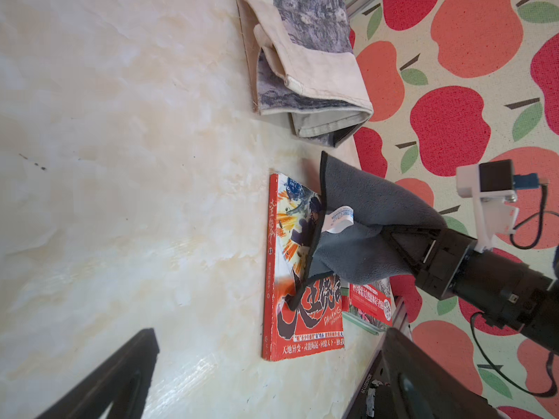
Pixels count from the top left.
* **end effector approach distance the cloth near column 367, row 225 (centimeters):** 21.9
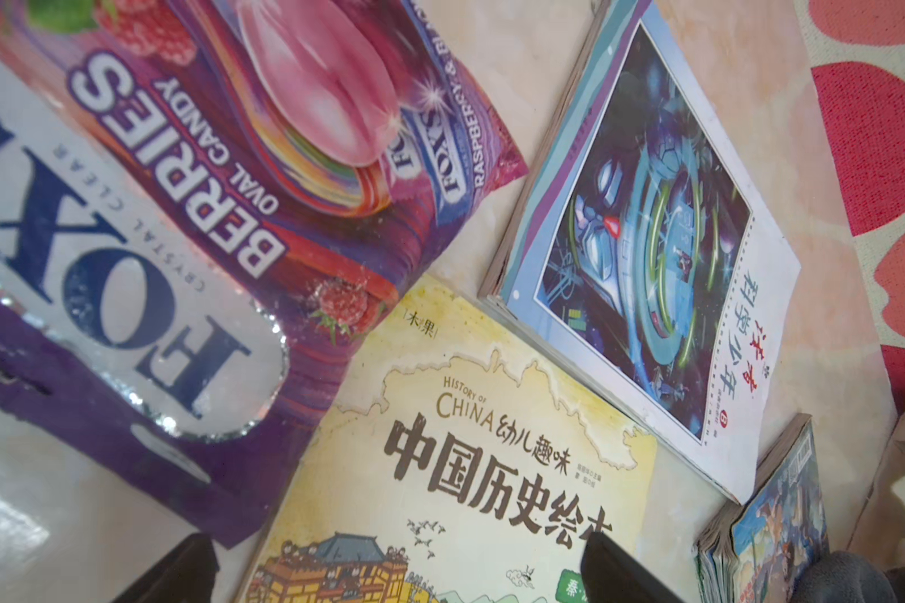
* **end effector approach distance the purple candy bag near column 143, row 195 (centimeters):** 2.6
